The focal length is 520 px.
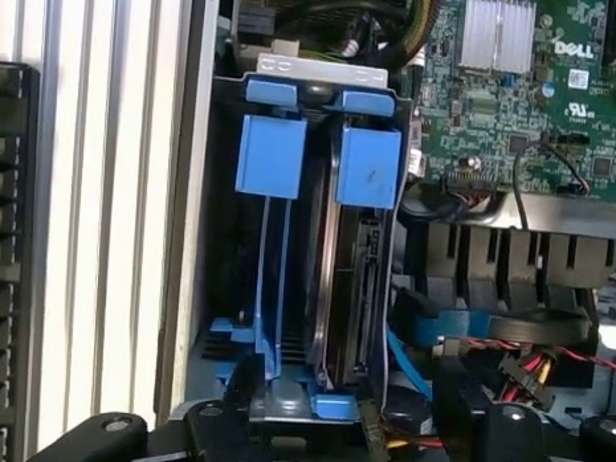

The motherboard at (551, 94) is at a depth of 32cm.
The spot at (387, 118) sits 18cm from the camera.
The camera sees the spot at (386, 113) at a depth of 17cm.
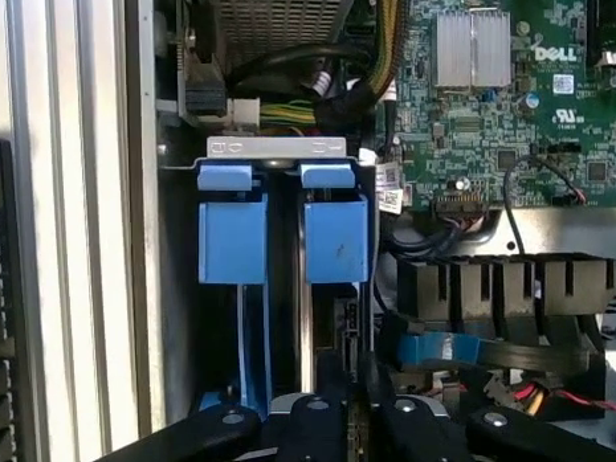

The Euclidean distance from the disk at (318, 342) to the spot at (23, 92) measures 25cm.
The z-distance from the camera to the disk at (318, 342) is 18cm.
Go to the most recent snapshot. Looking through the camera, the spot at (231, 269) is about 17cm away.
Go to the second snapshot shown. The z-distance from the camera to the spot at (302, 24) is 21cm.
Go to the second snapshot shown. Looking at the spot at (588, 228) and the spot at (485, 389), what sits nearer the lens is the spot at (485, 389).
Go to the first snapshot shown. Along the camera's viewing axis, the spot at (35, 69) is 30cm out.
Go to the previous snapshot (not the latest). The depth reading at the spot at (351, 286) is 19cm.
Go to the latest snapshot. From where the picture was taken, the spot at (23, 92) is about 31cm away.
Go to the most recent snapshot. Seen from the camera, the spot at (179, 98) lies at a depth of 17cm.
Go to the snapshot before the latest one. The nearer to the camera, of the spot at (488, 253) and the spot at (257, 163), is the spot at (257, 163).
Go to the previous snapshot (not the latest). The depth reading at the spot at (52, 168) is 32cm.
